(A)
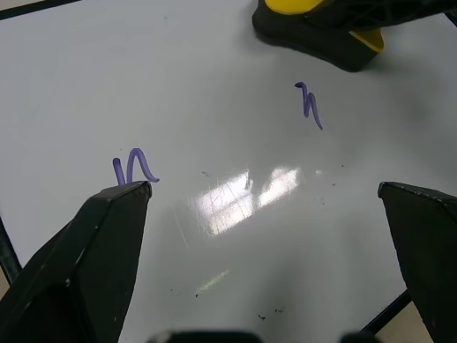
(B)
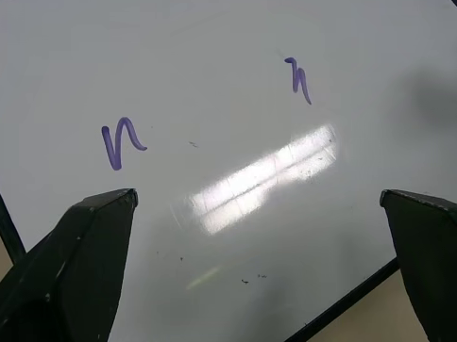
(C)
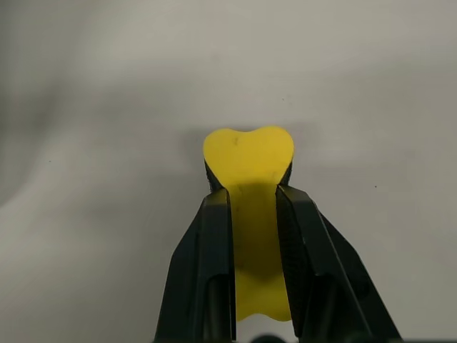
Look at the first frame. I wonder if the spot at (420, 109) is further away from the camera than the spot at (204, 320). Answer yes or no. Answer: Yes
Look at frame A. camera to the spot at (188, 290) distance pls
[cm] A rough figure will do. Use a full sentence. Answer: By my estimate, the spot at (188, 290) is 13 centimeters from the camera.
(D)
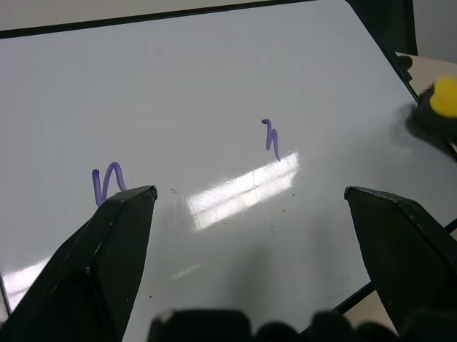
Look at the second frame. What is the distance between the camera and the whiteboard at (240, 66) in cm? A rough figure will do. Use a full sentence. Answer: The whiteboard at (240, 66) has a depth from the camera of 18 centimeters.
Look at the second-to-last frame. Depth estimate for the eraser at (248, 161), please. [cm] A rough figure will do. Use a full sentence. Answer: From the lens, the eraser at (248, 161) is about 10 centimeters away.
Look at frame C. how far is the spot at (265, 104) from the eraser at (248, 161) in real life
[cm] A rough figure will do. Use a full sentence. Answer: The actual distance between the eraser at (248, 161) and the spot at (265, 104) is close to 5 centimeters.
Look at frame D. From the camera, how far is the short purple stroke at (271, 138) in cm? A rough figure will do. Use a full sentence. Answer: The scene depth at the short purple stroke at (271, 138) is 17 centimeters.
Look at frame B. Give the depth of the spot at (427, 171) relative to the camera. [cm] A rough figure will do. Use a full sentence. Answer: The scene depth at the spot at (427, 171) is 18 centimeters.
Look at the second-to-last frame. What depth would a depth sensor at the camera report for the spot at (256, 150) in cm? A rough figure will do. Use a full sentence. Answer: The spot at (256, 150) sits 10 centimeters from the camera.
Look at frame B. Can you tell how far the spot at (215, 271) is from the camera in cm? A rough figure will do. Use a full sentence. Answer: Seen from the camera, the spot at (215, 271) lies at a depth of 14 centimeters.
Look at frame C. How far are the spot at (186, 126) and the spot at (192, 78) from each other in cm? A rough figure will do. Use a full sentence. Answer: Taking depth into account, the spot at (186, 126) and the spot at (192, 78) are 3 centimeters apart.
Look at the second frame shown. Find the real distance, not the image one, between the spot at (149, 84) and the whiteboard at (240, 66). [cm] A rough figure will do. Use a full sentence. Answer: The spot at (149, 84) and the whiteboard at (240, 66) sit about 5 centimeters from each other.
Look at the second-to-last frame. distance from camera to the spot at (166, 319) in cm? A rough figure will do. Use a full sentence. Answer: The spot at (166, 319) appears at a camera distance of 6 centimeters.
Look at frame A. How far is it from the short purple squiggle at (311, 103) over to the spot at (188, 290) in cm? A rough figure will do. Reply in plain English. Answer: Straight-line distance, the short purple squiggle at (311, 103) to the spot at (188, 290): 11 centimeters.
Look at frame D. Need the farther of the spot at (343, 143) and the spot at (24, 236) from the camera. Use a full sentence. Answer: Out of the spot at (343, 143) and the spot at (24, 236), the one further from the camera is the spot at (343, 143).
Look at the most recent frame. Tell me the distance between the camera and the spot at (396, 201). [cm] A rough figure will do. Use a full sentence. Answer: The depth of the spot at (396, 201) is 8 centimeters.
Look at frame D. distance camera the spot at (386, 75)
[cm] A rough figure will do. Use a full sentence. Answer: The spot at (386, 75) appears at a camera distance of 22 centimeters.
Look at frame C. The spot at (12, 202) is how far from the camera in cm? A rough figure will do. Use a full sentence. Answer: The z-distance from the camera to the spot at (12, 202) is 13 centimeters.
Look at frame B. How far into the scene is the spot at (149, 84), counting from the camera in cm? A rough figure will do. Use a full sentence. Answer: Relative to the camera, the spot at (149, 84) sits at a depth of 17 centimeters.
